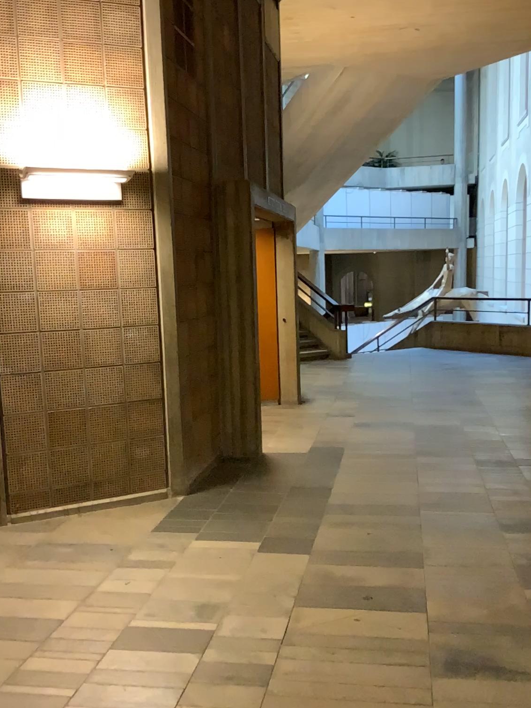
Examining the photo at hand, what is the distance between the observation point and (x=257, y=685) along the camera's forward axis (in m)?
2.78

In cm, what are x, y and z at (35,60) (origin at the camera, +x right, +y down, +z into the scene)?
(-138, -177, 455)

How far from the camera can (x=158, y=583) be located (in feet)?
12.2

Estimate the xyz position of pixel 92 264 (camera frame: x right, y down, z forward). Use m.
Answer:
(-1.11, -0.57, 4.81)

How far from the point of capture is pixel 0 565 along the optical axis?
406 centimetres

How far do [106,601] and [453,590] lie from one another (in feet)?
5.41

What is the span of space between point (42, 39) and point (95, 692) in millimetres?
3690

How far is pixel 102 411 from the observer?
16.1 feet

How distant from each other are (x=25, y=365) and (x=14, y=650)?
198 centimetres

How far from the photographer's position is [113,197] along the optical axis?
4818 mm

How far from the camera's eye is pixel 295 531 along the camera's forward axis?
14.4 feet

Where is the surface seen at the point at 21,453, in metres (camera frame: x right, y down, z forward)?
(-1.54, 0.63, 4.74)

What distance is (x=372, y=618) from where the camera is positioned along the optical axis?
325 centimetres

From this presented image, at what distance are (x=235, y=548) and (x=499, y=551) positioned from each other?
142 centimetres

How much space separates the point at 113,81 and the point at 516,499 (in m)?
3.69

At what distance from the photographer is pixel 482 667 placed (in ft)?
9.29

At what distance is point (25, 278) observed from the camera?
4.63 m
